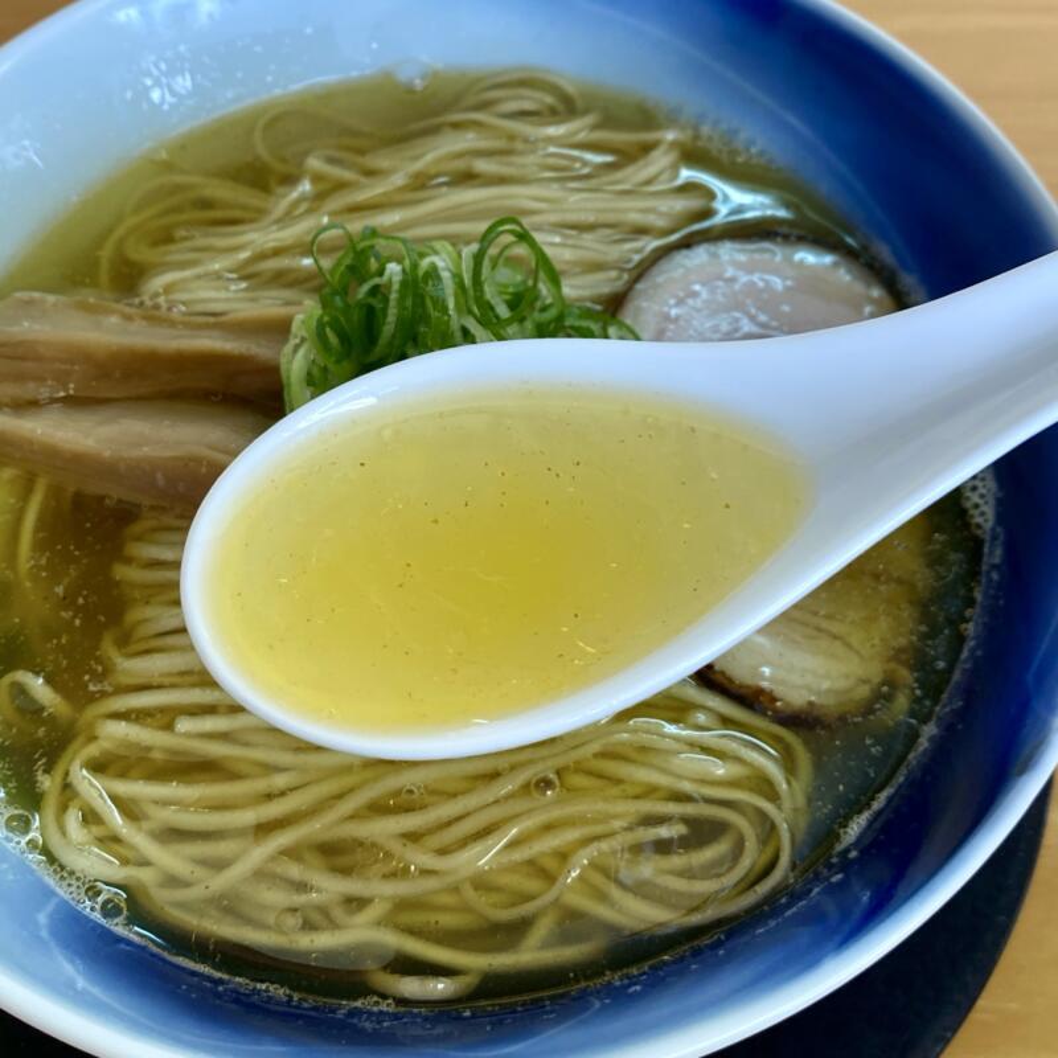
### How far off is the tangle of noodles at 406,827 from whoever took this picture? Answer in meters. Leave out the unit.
0.242

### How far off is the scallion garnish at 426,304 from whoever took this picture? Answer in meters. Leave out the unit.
0.252

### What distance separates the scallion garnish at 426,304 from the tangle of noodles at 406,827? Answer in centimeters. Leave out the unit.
8.2

